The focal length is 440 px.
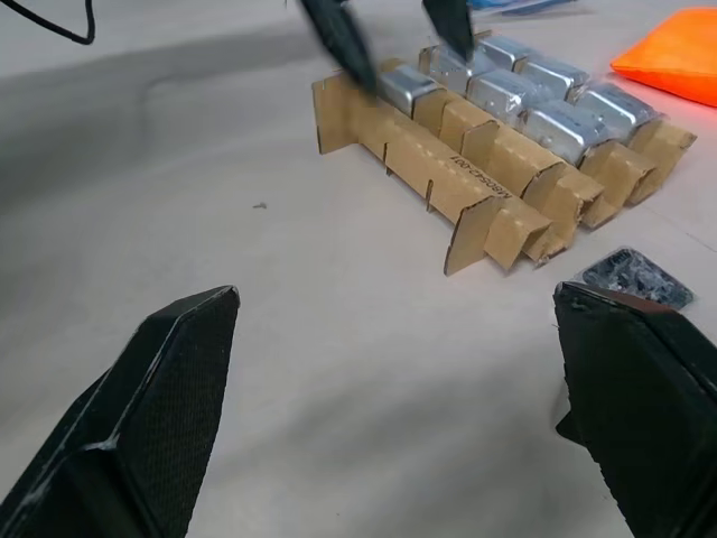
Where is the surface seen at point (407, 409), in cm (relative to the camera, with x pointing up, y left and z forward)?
(-6.0, -2.3, 18.9)

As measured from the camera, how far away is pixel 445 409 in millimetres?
188

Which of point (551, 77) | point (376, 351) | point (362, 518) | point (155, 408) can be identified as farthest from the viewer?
point (551, 77)

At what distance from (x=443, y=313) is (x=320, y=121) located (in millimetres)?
160

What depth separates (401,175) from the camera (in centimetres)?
28.2

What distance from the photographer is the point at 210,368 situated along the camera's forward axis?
0.082 meters

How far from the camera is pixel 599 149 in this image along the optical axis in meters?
0.248

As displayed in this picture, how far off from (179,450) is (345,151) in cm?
28.3

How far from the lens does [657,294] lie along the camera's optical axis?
8.24 inches

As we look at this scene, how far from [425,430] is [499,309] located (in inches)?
3.14

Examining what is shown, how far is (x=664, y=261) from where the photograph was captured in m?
0.251

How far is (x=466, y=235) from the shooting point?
0.763 ft

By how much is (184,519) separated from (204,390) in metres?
0.020

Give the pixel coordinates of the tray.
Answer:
(448, 185)

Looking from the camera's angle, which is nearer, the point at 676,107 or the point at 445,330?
the point at 445,330

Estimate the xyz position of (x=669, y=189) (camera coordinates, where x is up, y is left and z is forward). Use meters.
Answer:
(0.053, -0.213, 0.294)

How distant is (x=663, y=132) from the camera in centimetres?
26.4

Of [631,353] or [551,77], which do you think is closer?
[631,353]
